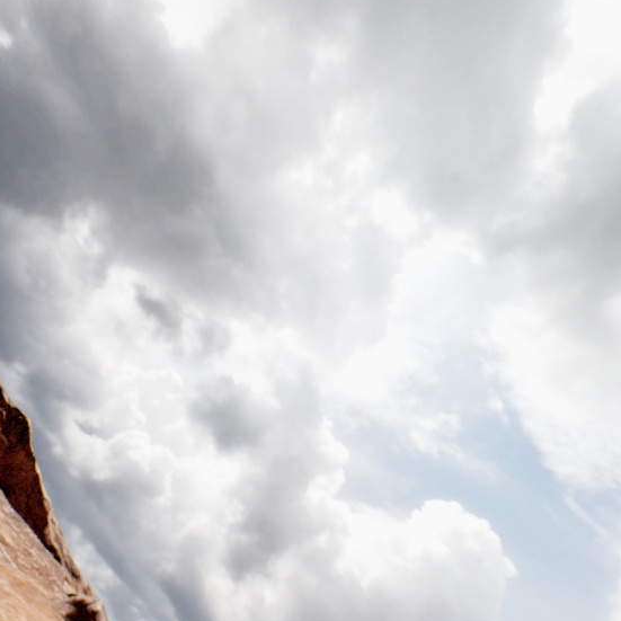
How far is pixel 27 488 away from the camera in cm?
4482

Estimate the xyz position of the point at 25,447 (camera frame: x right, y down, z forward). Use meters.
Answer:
(-36.45, 18.14, 46.03)

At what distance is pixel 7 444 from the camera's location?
45103mm

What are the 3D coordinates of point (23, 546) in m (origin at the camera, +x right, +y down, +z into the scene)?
(-23.46, 19.62, 28.92)

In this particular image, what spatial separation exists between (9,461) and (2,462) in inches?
31.9

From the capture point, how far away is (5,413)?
4718cm

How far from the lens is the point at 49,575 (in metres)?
28.7

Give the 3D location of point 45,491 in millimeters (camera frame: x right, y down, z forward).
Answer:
(-34668, 24354, 46758)

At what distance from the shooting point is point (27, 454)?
4569cm

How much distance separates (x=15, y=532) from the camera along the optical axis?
29583 mm

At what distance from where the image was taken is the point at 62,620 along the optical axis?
1338 cm

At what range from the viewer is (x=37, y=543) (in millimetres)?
31599

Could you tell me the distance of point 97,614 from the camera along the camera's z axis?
23.7 metres
